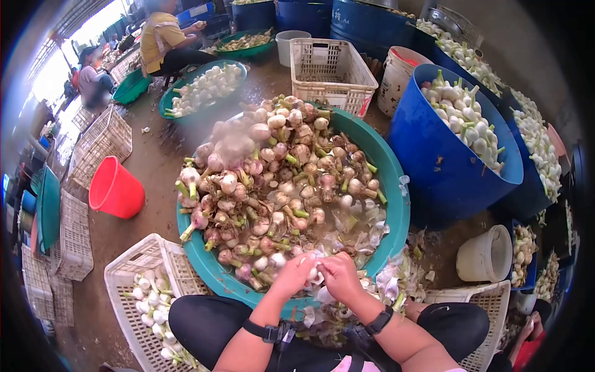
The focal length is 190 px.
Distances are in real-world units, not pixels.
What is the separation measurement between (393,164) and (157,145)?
1206 mm

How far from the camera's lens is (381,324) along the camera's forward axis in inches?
10.02

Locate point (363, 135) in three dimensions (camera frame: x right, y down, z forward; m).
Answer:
(0.260, -0.200, 0.663)

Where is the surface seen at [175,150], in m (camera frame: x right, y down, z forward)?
(-0.640, -0.204, 0.871)

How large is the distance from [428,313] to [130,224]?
129.2cm

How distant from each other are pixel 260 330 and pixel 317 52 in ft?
4.326

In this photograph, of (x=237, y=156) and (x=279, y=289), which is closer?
(x=279, y=289)

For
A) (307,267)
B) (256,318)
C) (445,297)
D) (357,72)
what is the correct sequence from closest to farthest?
(256,318) < (307,267) < (445,297) < (357,72)

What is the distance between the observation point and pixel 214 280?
442mm

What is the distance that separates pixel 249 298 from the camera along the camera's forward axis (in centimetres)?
43.3

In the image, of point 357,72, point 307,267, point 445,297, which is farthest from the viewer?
point 357,72

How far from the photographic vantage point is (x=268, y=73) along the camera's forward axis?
3.710ft

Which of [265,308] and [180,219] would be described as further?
[180,219]

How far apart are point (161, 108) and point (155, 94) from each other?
2.911 ft

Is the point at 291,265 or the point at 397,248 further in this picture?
the point at 397,248

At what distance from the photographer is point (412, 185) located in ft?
1.976

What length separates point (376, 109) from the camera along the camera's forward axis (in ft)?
3.332

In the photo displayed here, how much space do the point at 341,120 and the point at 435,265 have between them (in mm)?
758

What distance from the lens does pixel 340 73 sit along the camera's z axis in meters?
1.096

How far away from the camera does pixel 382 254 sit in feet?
1.652

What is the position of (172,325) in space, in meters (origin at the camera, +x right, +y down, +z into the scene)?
(-0.241, 0.271, 0.241)

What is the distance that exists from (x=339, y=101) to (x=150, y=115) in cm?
131.1

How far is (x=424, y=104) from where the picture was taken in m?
0.391
